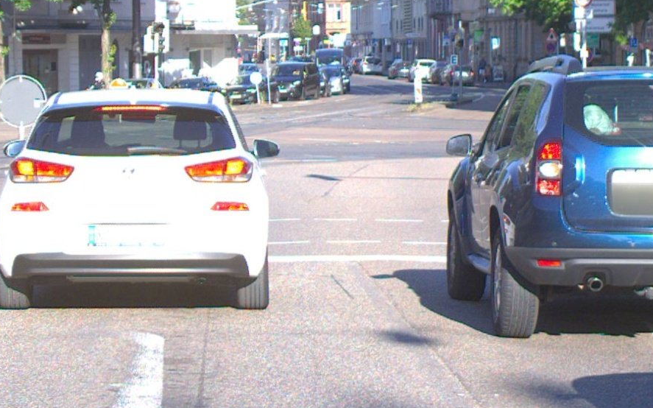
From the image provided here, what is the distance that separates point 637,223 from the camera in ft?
46.7

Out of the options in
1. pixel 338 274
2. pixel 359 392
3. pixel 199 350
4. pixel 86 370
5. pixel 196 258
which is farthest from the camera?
pixel 338 274

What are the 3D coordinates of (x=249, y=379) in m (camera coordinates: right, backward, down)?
(-0.39, -12.82, 0.88)

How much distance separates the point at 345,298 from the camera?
18.0 meters

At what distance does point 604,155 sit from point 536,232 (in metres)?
0.59

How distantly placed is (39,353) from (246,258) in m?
2.23

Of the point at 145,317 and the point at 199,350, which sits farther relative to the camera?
the point at 145,317

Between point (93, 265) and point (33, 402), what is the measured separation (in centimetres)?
407

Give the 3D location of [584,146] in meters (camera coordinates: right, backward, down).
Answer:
(1.45, -14.22, -0.32)

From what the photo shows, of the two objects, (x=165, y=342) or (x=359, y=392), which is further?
(x=165, y=342)

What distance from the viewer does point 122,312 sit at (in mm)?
16717

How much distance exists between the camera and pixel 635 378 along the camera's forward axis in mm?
13368

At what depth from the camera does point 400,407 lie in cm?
1194

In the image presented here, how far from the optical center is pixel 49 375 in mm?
13016

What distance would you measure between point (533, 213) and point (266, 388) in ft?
7.91

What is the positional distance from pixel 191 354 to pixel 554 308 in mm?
2180

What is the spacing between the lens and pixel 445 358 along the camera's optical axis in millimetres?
14061

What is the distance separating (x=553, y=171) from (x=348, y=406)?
284 cm

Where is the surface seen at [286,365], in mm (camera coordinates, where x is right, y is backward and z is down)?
(-217, -13528, 857)

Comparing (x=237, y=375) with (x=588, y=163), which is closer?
(x=237, y=375)

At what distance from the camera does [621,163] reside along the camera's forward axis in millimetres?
14183

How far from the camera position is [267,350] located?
14.4m

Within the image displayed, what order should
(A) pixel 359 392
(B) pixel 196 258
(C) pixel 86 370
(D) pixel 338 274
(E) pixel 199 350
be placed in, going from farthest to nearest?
(D) pixel 338 274
(B) pixel 196 258
(E) pixel 199 350
(C) pixel 86 370
(A) pixel 359 392
